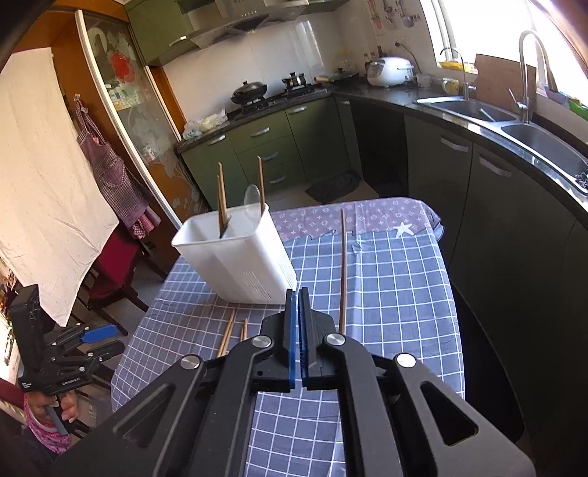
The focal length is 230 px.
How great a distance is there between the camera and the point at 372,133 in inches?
46.53

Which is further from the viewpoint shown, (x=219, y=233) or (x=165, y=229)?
(x=165, y=229)

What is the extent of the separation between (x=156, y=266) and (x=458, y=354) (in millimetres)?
1836

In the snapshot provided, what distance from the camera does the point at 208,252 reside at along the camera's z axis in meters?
0.280

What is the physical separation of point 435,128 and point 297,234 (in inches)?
26.10

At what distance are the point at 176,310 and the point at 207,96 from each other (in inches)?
81.28

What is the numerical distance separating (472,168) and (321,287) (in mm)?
634

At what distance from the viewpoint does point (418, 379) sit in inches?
2.24

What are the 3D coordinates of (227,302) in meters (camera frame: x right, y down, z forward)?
(-0.119, 0.110, 0.394)

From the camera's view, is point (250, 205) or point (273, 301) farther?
point (273, 301)

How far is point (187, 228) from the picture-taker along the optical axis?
32.2 cm

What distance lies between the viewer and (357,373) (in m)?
0.063

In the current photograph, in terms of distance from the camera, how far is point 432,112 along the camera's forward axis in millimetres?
611

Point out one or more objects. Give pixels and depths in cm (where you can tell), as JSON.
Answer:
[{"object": "sink", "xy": [477, 109]}, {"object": "dark chopstick", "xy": [343, 271], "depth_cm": 36.5}]

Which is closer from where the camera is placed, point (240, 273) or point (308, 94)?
point (240, 273)

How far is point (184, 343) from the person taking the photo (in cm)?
34.9

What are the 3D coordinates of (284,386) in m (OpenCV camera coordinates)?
(-0.003, 0.052, 0.070)

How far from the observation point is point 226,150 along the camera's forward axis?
63.46 inches
